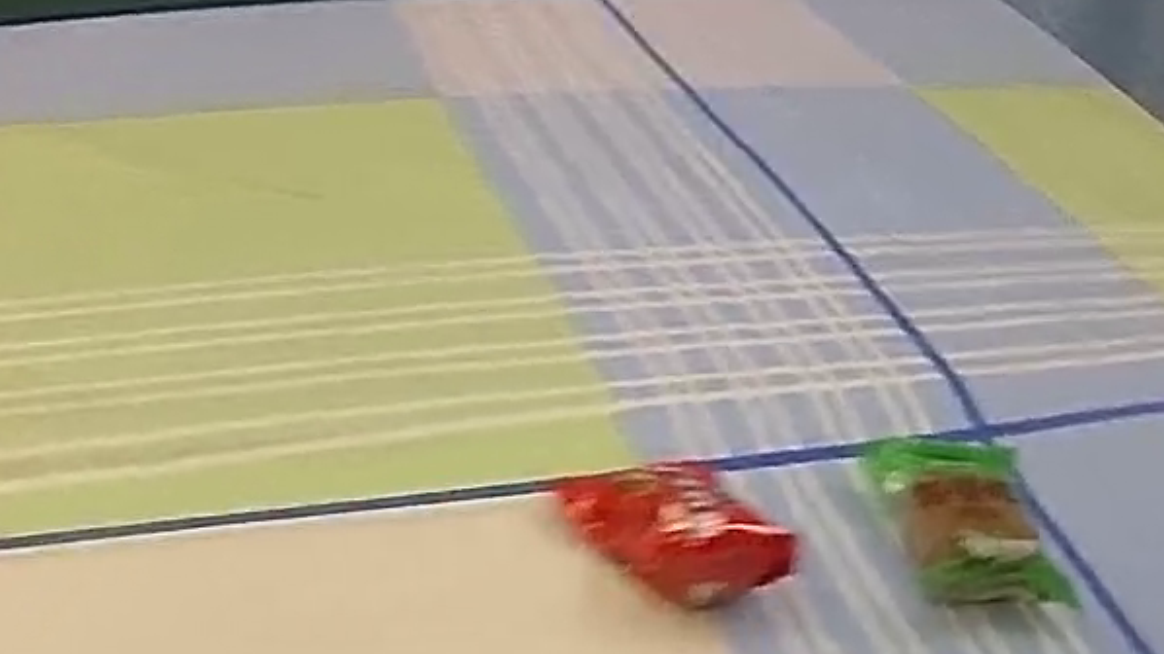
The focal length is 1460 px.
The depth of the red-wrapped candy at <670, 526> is 23.4 centimeters.
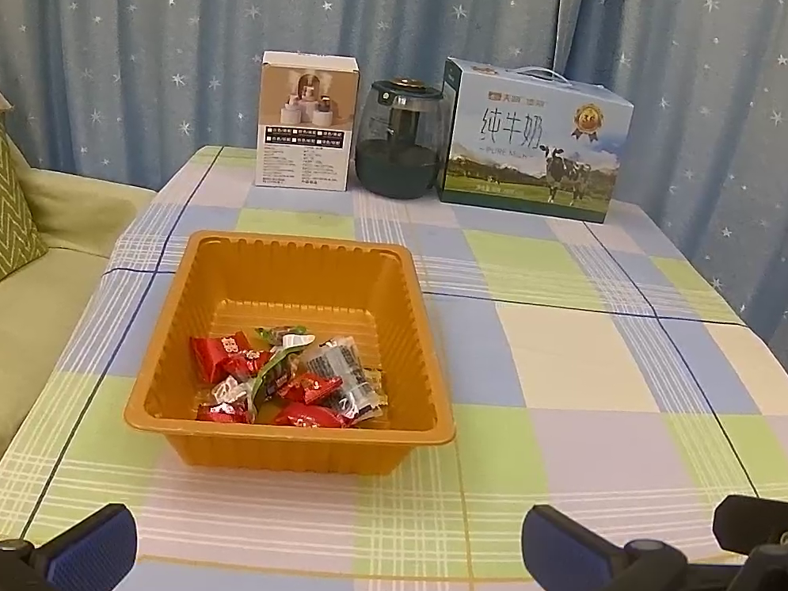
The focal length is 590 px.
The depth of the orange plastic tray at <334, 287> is 58.3 centimeters.
